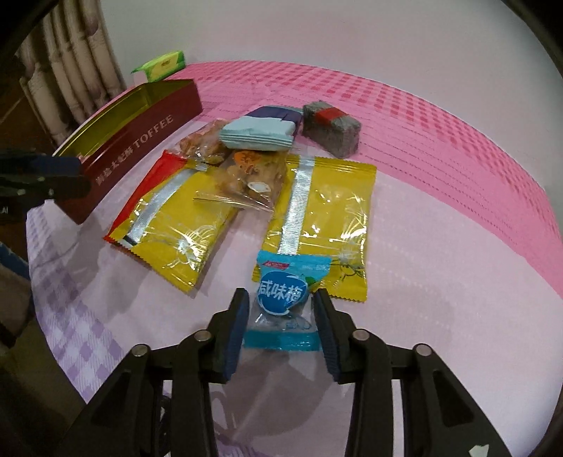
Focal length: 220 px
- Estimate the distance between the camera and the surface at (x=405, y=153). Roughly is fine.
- 0.20 m
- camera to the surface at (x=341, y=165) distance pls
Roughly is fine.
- 0.15 m
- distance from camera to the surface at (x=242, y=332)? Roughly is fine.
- 0.09 m
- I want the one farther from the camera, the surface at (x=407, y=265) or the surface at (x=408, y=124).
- The surface at (x=408, y=124)
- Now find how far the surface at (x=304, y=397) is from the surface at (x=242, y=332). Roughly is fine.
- 0.06 m
